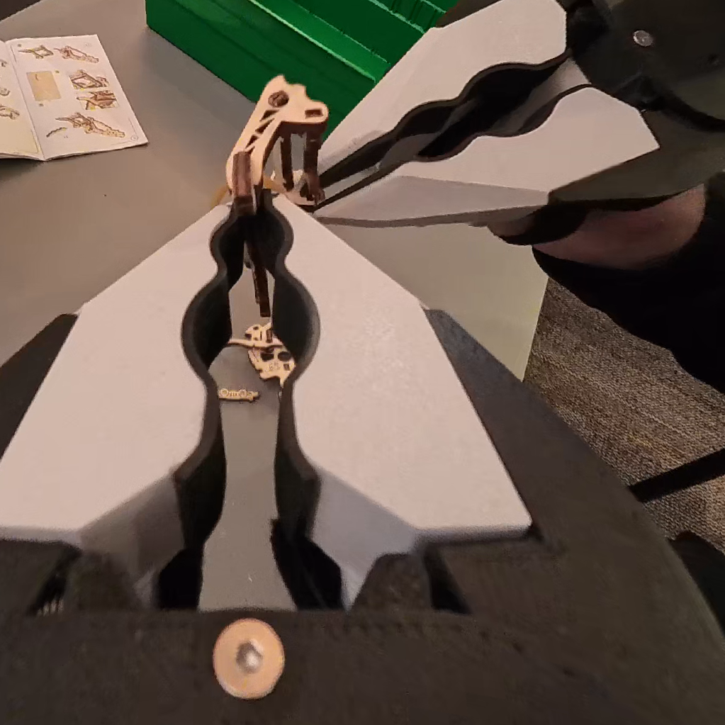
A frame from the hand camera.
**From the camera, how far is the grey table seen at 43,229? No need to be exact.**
38 centimeters

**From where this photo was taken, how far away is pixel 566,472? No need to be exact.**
8 centimeters

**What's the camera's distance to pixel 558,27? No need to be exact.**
17 centimeters

